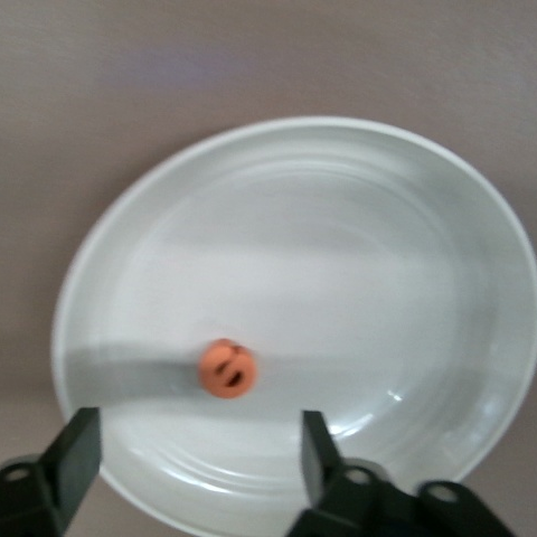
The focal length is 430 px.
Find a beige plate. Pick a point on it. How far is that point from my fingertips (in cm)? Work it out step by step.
Where the fingertips would meet: pixel (203, 427), depth ≈ 16.4 cm
Beige plate: pixel (431, 224), depth ≈ 17.3 cm
Forward = object depth − fingertip depth = 17.3 − 16.4 = 0.9 cm
Right of the fingertips ≈ 9.1 cm
Down from the fingertips ≈ -7.8 cm
Straight-line distance = √(forward² + right² + down²) = √(0.9² + 9.1² + (-7.8)²) = 12.0 cm
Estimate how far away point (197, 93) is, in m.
0.162
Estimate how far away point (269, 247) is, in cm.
17.8
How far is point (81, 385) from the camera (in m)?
0.178
